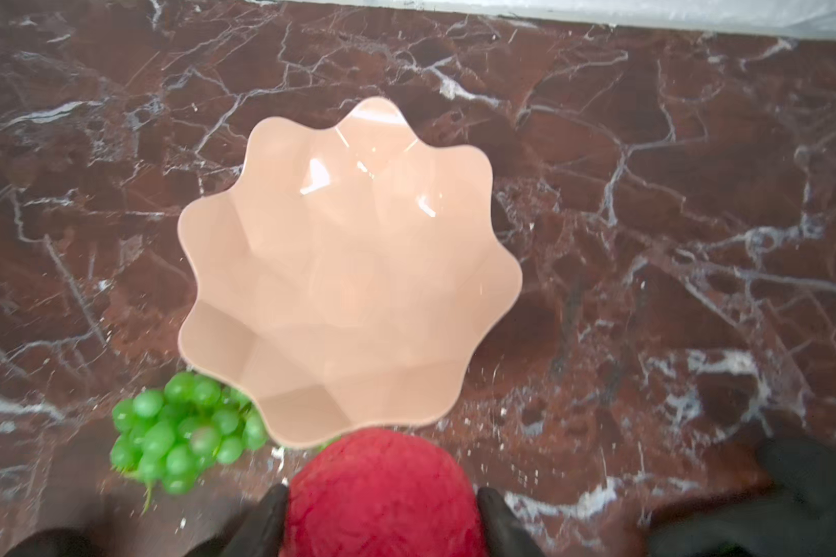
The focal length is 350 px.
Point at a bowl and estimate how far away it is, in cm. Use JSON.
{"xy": [357, 275], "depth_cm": 31.0}
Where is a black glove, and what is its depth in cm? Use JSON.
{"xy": [784, 551], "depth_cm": 22.4}
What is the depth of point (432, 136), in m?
0.35
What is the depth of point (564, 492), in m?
0.26
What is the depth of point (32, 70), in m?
0.42
